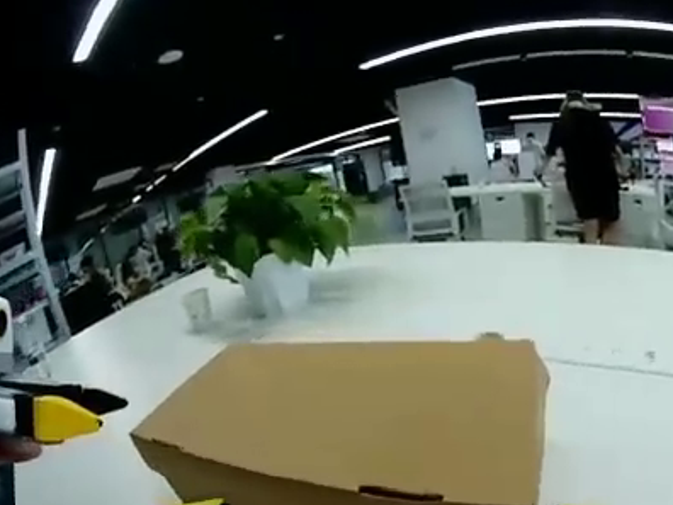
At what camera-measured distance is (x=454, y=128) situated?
5.370m

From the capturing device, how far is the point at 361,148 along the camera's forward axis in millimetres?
6043

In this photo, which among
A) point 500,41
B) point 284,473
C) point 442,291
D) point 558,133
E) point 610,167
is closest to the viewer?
point 284,473

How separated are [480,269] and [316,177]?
39.7cm

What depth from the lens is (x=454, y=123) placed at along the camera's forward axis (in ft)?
17.561

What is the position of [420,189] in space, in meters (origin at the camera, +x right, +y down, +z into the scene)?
(0.770, -0.614, 3.311)

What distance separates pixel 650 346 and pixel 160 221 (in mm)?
6534

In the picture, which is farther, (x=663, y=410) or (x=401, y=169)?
(x=401, y=169)

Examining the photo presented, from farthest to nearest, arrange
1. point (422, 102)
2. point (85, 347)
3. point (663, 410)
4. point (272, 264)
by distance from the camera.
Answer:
point (422, 102) → point (85, 347) → point (272, 264) → point (663, 410)

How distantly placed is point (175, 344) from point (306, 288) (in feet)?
1.059

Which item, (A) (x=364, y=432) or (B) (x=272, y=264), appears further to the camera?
(B) (x=272, y=264)

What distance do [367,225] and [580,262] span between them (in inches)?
177.98

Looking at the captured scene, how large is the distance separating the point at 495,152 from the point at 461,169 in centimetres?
83.1

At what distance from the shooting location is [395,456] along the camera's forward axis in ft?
0.508

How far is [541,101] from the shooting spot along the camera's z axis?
531.3 centimetres

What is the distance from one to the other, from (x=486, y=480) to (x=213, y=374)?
10.13 inches

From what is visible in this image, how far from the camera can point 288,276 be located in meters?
0.731

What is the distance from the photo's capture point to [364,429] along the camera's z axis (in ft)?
0.599

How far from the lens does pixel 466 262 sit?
0.810 meters

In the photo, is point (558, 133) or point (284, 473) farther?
point (558, 133)

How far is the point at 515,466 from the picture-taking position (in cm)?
12.4

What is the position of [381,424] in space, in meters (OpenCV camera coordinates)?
(0.024, 0.096, 0.184)

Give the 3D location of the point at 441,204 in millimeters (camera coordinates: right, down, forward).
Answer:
(945, -466, 3225)
